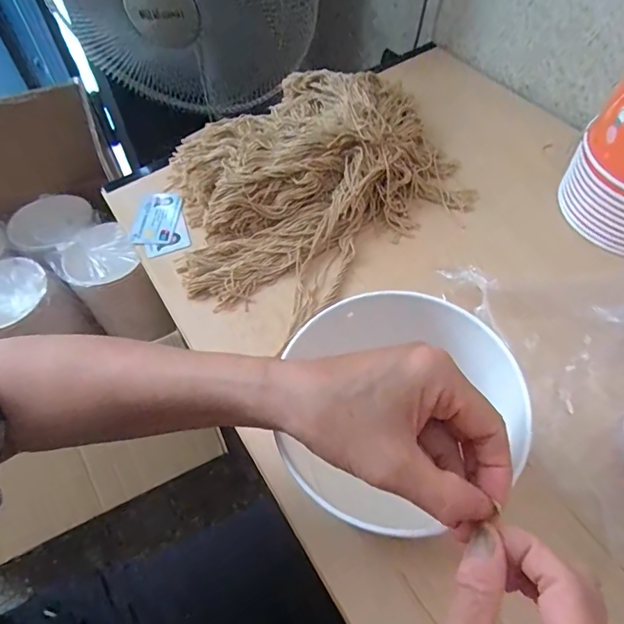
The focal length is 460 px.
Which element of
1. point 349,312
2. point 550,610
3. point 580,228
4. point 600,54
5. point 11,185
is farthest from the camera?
point 11,185

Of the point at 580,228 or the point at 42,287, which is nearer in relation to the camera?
the point at 580,228

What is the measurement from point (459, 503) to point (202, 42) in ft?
2.811

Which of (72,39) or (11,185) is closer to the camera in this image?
(72,39)

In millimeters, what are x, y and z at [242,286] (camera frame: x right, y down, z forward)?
(-77, -28, 518)

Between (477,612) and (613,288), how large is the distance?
15.02 inches

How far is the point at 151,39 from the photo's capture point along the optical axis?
79.2 cm

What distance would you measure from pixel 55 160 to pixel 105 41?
27.7 cm

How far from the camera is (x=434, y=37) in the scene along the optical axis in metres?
0.792

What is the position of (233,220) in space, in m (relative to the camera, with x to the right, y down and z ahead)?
(-0.094, -0.109, 0.553)

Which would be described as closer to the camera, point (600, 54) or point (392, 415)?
point (392, 415)

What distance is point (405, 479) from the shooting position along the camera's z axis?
0.218 metres

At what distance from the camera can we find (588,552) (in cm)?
35.0

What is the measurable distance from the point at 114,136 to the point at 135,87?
0.603 ft

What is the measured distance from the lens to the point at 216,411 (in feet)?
0.841

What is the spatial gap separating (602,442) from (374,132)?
406mm

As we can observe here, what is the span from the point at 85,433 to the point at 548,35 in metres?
0.750

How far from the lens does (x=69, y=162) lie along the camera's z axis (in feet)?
3.264

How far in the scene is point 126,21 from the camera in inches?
30.30

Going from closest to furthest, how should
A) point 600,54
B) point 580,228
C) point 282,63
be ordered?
point 580,228 < point 600,54 < point 282,63

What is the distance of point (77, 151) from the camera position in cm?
97.2

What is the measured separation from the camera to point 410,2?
79.0 centimetres

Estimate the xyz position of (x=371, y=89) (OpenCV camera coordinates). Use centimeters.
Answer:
(7.9, -29.5, 61.4)
